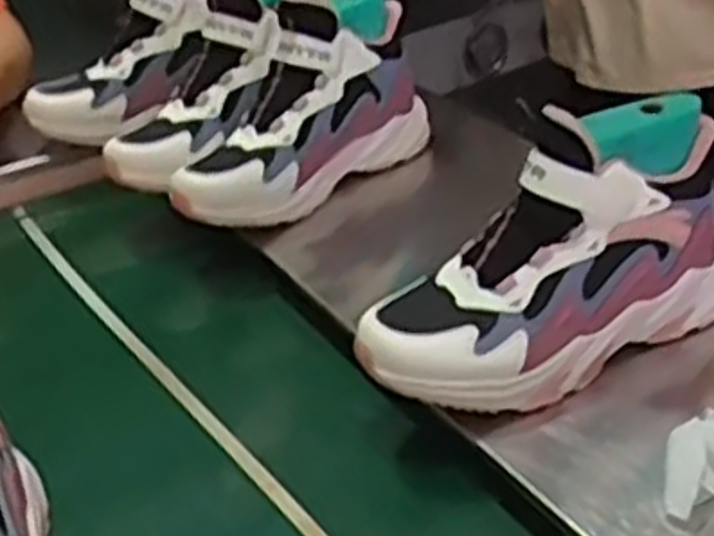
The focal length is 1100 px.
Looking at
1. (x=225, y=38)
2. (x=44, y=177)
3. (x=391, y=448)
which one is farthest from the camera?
(x=44, y=177)

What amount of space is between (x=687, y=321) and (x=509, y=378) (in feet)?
0.519

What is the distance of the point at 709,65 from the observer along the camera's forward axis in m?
1.143

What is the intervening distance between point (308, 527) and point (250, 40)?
0.514m

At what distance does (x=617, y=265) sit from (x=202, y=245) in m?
0.478

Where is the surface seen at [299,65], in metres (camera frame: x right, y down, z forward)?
(-0.048, -0.173, 0.970)

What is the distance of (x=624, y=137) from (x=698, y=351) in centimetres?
17.0

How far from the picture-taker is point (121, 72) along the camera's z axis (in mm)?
1141

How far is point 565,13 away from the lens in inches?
48.59

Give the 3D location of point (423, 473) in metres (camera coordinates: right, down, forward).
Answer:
(0.044, 0.136, 0.716)

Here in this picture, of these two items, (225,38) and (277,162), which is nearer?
(277,162)

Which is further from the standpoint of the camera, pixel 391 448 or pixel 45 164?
pixel 45 164

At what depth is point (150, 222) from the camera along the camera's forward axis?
1.098 metres

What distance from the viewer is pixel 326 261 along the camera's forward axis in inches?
40.35

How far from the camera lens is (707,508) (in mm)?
591

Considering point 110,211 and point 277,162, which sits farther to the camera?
point 110,211

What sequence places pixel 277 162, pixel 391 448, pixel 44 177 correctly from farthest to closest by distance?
1. pixel 44 177
2. pixel 277 162
3. pixel 391 448

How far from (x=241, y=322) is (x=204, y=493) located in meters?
0.246

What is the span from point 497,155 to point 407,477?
0.632m

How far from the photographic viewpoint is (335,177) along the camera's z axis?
101.9 centimetres

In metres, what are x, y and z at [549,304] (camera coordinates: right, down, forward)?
(0.123, 0.023, 0.694)

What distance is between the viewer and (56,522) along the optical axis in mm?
707

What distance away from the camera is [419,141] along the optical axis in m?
1.071
